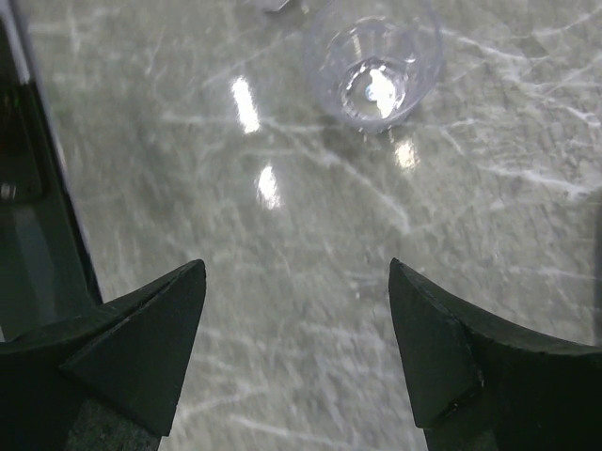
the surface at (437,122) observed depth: 29.9 cm.
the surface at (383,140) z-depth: 30.9 cm.
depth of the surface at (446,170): 30.0 cm.
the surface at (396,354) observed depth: 31.9 cm.
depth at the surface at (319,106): 31.8 cm.
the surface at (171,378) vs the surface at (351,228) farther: The surface at (351,228).
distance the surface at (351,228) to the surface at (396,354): 11.6 cm.
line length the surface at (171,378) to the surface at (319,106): 25.8 cm.
